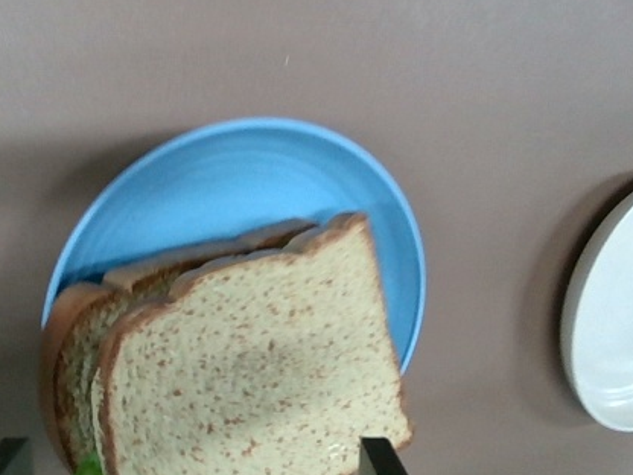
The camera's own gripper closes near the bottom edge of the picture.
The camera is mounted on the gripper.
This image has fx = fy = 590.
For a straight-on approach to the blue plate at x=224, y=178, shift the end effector 1 cm right and 8 cm up.
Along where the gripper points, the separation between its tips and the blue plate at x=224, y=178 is 12 cm.
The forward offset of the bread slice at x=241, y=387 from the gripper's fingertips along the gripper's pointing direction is 7 cm.
